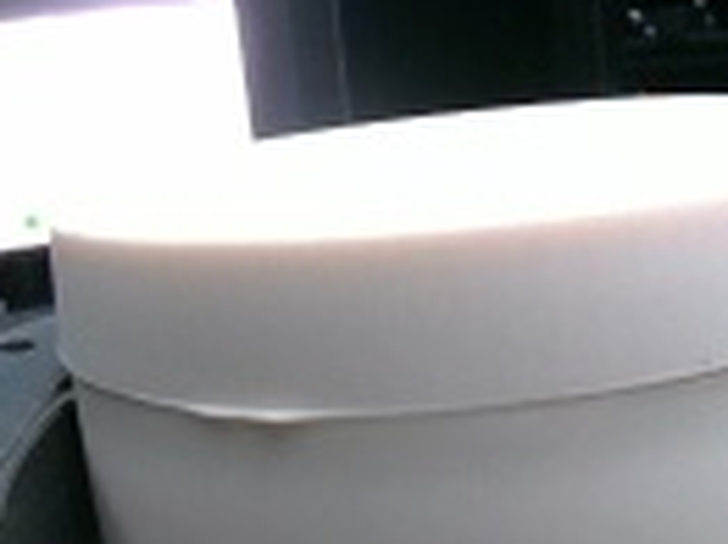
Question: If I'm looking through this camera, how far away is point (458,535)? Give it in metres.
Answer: Around 0.064 metres.

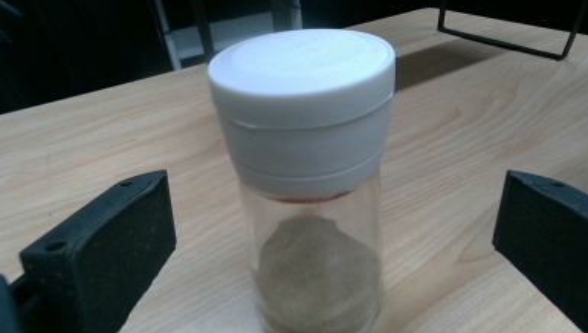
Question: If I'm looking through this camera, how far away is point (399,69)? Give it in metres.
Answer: Around 0.456 metres.

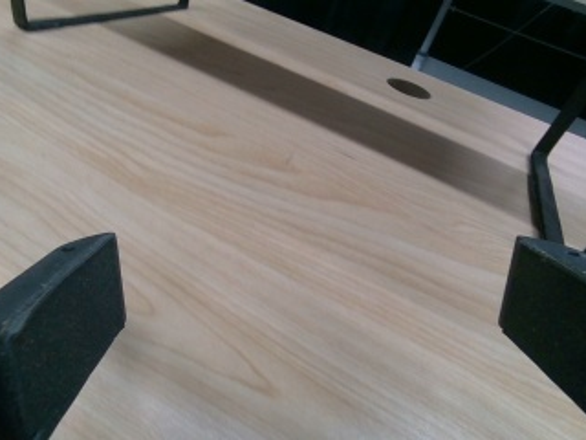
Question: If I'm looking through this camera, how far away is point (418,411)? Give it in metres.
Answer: Around 0.155 metres.

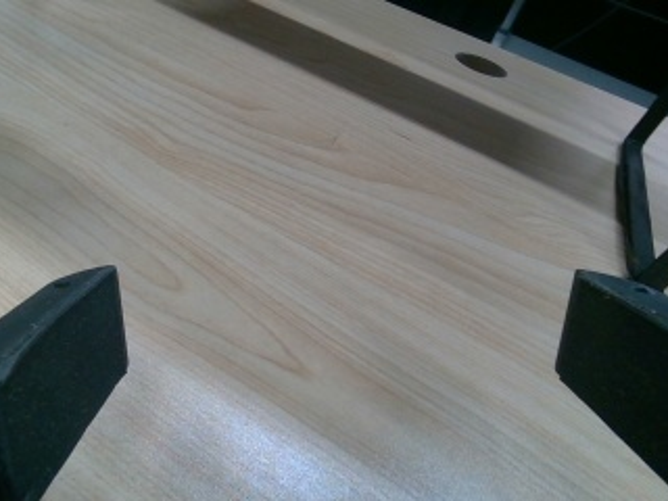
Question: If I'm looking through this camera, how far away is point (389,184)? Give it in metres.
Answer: Around 0.283 metres.

